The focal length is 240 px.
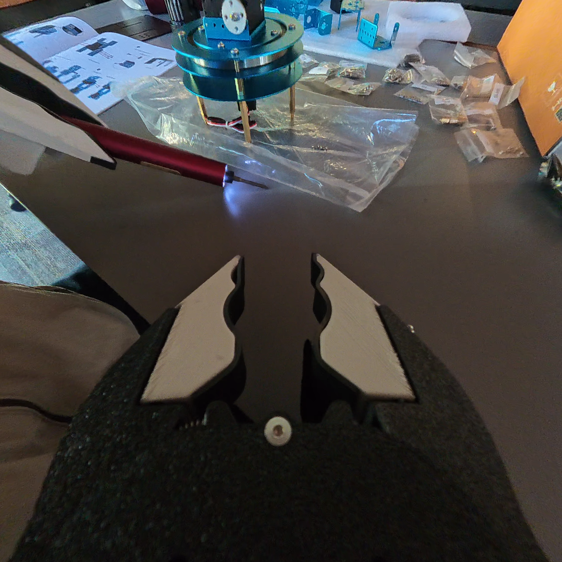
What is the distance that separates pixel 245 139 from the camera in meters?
0.248

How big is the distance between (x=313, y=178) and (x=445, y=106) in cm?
19.6

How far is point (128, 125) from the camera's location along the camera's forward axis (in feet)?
0.930

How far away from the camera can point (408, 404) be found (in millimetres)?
61

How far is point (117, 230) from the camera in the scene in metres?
0.202

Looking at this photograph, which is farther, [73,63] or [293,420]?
[73,63]

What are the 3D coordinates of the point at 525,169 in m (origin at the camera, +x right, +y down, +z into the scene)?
(0.228, -0.104, 0.220)

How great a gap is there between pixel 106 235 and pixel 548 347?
0.324 m

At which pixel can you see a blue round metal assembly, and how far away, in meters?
[238, 51], 0.191 meters

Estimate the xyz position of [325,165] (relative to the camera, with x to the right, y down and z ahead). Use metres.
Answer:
(0.043, -0.112, 0.230)

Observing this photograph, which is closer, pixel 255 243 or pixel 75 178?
pixel 255 243

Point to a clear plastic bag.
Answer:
[304, 142]

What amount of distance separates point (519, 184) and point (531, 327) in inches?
5.54

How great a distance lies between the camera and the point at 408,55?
13.19 inches

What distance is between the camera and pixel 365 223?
195 mm

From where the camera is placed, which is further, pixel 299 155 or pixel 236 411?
pixel 299 155

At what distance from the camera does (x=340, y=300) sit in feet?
0.314

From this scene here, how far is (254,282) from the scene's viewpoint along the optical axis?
0.172 m

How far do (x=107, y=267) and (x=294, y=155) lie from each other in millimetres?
199

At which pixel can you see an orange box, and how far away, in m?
[538,76], 0.250 m

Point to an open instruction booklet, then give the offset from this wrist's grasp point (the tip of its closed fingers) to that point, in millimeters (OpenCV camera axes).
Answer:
(91, 57), offset (-302, -341, 224)
